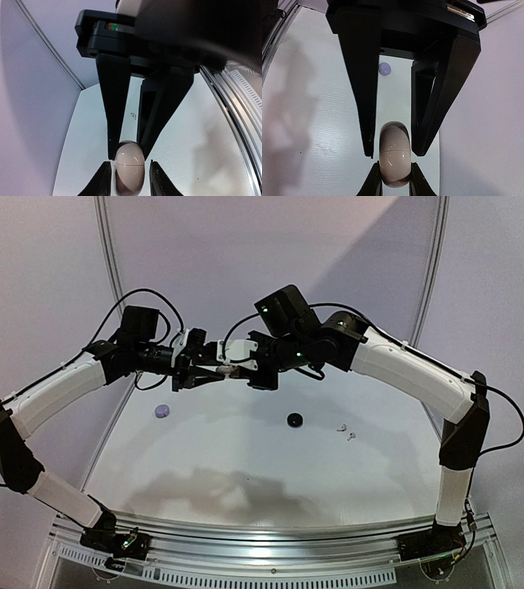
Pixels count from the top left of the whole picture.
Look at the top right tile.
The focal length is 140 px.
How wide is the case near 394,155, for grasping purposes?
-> 1.9 centimetres.
